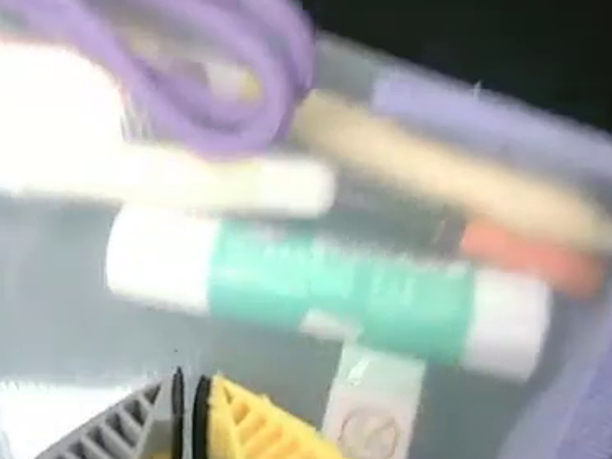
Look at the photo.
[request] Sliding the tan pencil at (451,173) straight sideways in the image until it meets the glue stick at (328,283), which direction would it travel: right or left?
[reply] Left.
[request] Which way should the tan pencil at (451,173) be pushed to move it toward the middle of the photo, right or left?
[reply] Left.
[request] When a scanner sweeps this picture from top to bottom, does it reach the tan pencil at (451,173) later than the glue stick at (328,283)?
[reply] No.
